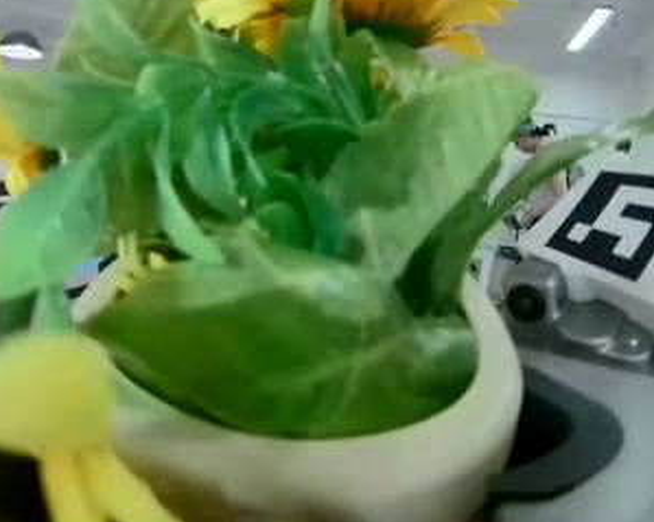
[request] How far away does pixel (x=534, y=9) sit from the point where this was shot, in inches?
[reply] 136.0
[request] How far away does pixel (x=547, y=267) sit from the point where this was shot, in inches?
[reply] 4.8
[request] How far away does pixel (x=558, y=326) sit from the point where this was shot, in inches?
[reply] 4.4
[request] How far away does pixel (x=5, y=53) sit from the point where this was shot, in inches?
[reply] 80.2
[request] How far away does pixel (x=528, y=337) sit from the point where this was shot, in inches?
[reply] 4.9
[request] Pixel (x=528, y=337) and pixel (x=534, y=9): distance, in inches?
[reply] 219.7
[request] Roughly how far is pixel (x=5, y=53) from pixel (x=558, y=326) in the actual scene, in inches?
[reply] 177.9
